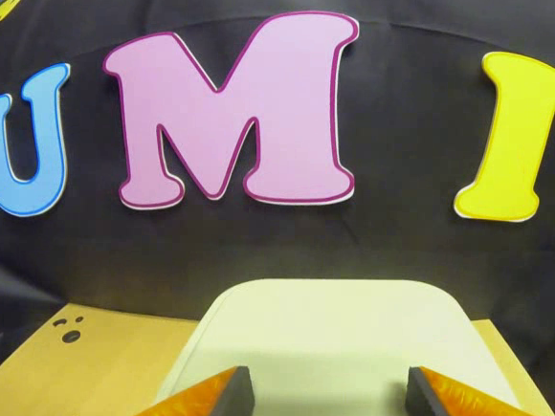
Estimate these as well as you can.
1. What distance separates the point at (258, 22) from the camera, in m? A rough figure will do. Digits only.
0.32
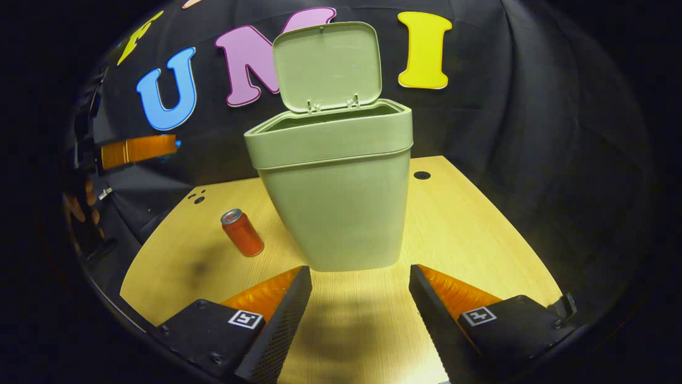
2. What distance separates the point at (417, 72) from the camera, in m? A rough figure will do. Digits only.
0.44
